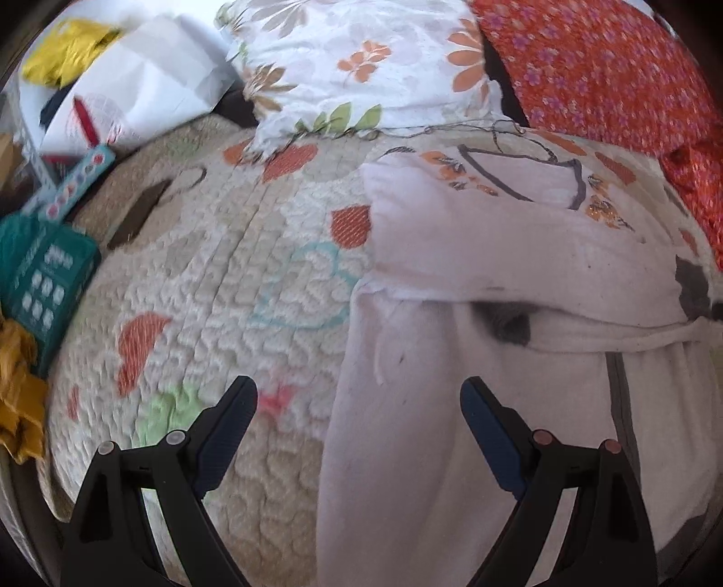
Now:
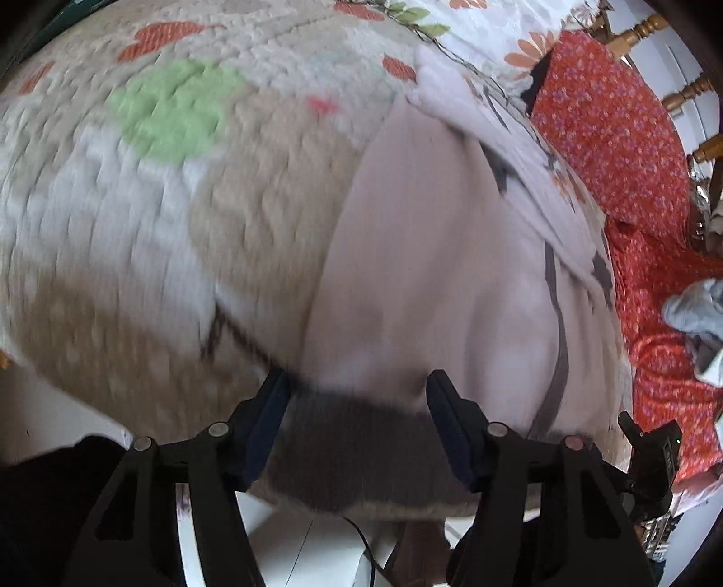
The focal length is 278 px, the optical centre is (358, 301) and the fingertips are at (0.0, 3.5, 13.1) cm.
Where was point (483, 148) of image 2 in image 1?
[475, 306]
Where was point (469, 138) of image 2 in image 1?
[451, 306]
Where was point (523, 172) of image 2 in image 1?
[541, 296]
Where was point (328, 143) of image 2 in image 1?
[291, 453]
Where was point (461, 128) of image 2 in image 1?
[436, 300]
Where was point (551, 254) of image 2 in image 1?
[616, 361]
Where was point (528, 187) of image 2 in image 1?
[558, 306]
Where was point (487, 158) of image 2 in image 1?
[486, 318]
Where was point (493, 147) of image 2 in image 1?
[486, 298]
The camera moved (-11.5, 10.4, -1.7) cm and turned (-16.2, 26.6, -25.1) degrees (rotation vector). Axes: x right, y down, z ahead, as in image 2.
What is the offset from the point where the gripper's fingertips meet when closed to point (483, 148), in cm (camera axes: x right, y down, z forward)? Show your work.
Same point in image 1: (475, 306)
Lens distortion: too large to triangulate
Estimated depth ≈ 20.4 cm
Right of the camera ≈ 11.3 cm
Down from the camera ≈ -13.8 cm
Offset = (right, down, depth) − fingertips = (11.3, -13.8, 20.4) − (0.0, 3.5, 13.1) = (11.3, -17.3, 7.3) cm
Would closing now pinch that exact spot? no
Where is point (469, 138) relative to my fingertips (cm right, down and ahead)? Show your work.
Same point in image 1: (451, 306)
Lens distortion: too large to triangulate
Estimated depth ≈ 20.3 cm
Right of the camera ≈ 9.9 cm
Down from the camera ≈ -14.5 cm
Offset = (right, down, depth) − fingertips = (9.9, -14.5, 20.3) − (0.0, 3.5, 13.1) = (9.9, -18.0, 7.2) cm
Would closing now pinch that exact spot? no
